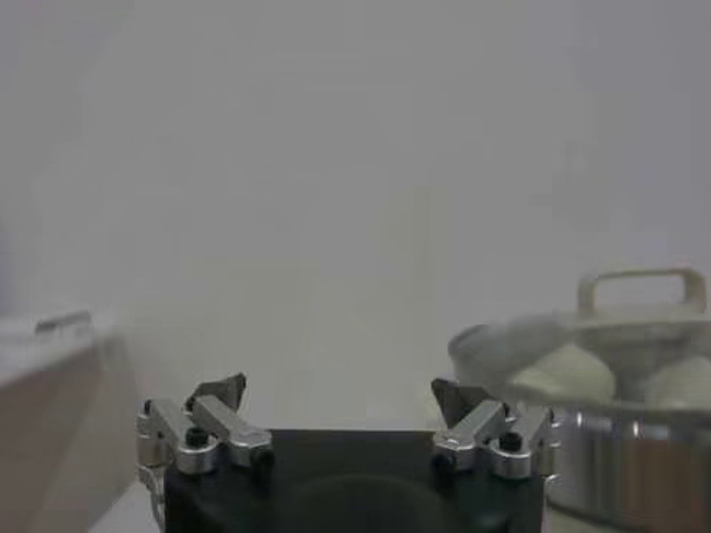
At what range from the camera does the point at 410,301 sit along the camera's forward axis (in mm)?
581

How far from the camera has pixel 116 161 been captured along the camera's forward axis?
55.9 centimetres

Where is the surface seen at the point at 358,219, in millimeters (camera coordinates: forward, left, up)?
(572, -2, 56)

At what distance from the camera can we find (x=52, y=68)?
0.551 metres

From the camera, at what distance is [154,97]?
55.7cm

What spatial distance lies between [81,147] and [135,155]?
68 mm

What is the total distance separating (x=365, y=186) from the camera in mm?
570

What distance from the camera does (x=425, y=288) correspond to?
58.0 cm

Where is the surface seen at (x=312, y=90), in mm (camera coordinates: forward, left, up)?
(562, 52, 206)

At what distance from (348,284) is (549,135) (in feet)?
0.952

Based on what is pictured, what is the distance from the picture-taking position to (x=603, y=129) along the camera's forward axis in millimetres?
571

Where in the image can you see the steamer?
[645, 436]

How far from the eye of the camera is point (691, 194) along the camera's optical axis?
577 mm

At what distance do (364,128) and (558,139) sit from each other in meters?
0.224

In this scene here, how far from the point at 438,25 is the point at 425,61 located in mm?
43
